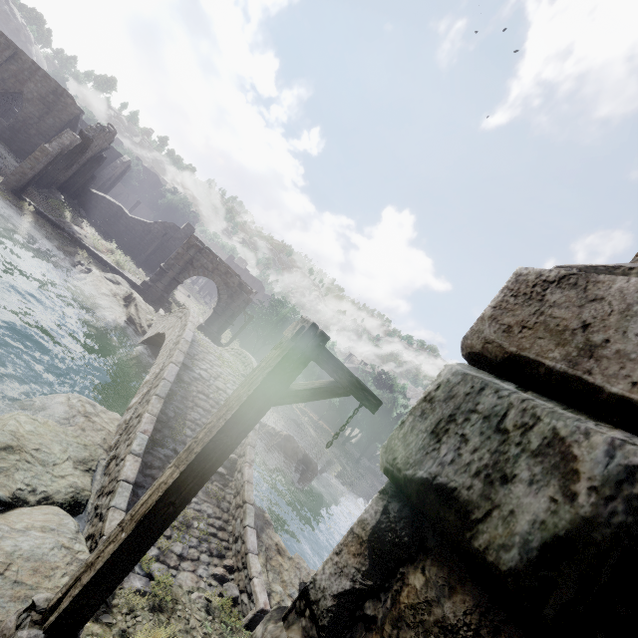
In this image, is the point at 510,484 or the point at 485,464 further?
the point at 485,464

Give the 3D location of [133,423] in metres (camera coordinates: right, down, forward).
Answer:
(-5.41, 3.03, 9.29)

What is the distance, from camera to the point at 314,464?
24.0m

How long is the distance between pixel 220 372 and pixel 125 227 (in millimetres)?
28533

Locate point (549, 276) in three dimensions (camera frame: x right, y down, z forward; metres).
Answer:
(1.00, -0.18, 1.39)

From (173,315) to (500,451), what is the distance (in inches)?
720

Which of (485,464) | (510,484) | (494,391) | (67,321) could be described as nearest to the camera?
(510,484)

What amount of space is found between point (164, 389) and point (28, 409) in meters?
3.55

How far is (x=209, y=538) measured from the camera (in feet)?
27.8

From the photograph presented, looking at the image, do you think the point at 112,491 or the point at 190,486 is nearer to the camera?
the point at 190,486

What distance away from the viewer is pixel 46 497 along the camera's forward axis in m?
6.23

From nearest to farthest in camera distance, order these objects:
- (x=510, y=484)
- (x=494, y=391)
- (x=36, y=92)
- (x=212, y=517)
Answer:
(x=510, y=484) < (x=494, y=391) < (x=212, y=517) < (x=36, y=92)

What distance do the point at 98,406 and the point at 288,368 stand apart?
398 inches

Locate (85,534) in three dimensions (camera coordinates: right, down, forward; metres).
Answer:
(-4.73, 4.36, 6.45)

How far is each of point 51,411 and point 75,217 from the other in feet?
80.4

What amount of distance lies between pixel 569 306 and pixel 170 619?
8.20 meters

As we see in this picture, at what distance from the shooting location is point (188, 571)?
24.0ft

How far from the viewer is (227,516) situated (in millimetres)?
9500

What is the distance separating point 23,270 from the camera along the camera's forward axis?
57.4 feet

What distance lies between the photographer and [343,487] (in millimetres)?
32062

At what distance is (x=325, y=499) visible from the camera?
86.1 ft

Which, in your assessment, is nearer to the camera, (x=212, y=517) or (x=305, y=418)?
(x=212, y=517)

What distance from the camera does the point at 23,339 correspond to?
1284 cm
